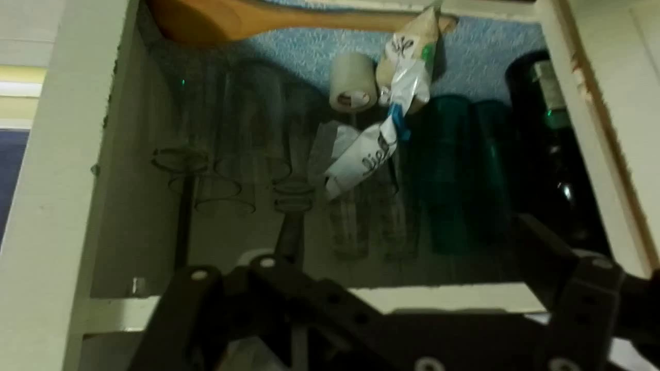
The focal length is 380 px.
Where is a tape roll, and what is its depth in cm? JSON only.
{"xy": [353, 82], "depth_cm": 43.7}
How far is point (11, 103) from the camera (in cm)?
62.9
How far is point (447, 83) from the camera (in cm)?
51.8
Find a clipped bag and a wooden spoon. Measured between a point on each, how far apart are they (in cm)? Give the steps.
Clipped bag: pixel (404, 63), depth ~ 39.9 cm
Wooden spoon: pixel (298, 21), depth ~ 38.7 cm
Offset across the image ~ 11.7 cm
Depth offset = 39.9 - 38.7 = 1.2 cm
Total distance = sqrt(offset across the image**2 + depth offset**2) = sqrt(11.7**2 + 1.2**2) = 11.8 cm
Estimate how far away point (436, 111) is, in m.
0.524
